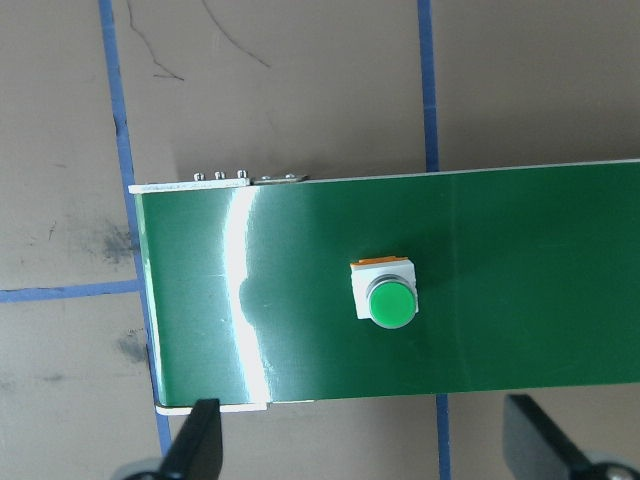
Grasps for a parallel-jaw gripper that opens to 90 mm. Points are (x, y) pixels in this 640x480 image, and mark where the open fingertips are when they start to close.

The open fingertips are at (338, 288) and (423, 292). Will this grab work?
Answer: Yes

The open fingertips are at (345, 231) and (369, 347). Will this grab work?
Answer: Yes

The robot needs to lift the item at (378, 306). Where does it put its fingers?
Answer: [[335, 293], [430, 280]]

